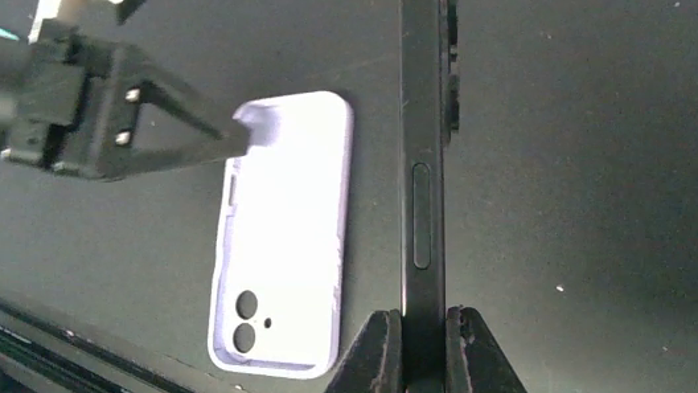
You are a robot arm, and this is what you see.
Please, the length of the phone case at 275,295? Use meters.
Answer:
about 0.154 m
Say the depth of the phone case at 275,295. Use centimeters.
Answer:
about 28.2 cm
